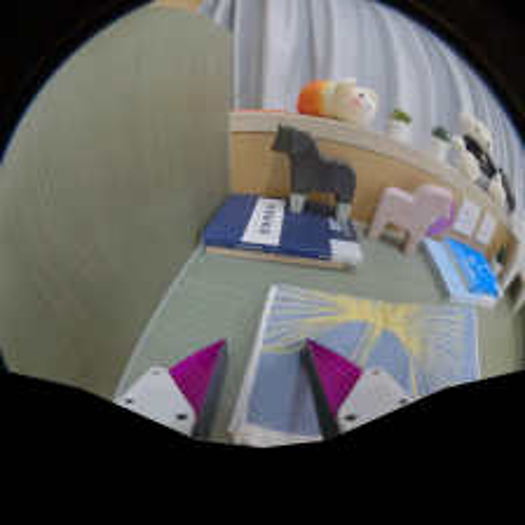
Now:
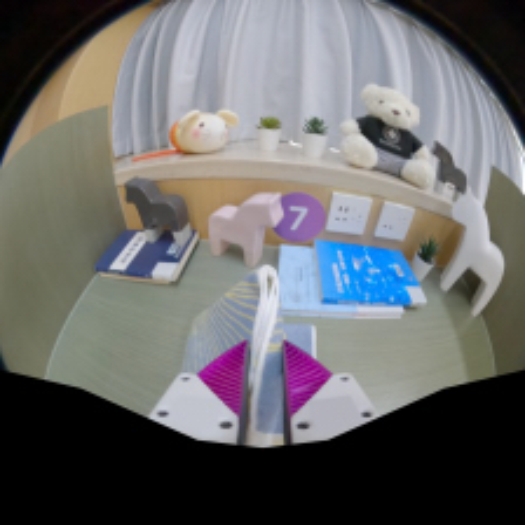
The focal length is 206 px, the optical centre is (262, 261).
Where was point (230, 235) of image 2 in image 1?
[402, 219]
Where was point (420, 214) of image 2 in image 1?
[497, 226]
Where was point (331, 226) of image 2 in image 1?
[457, 225]
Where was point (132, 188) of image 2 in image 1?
[294, 133]
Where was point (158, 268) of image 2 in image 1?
[335, 246]
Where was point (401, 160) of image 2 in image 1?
[488, 179]
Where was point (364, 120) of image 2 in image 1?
[466, 140]
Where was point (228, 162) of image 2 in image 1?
[397, 143]
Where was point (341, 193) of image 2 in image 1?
[467, 198]
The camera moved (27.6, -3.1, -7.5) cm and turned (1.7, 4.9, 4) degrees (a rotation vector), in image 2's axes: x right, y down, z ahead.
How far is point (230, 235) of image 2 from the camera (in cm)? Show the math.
Same point in image 1: (402, 219)
Lens distortion: too large to triangulate
Depth ≈ 38.9 cm
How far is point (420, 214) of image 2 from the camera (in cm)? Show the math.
Same point in image 1: (497, 226)
Lens distortion: too large to triangulate
Depth ≈ 36.2 cm
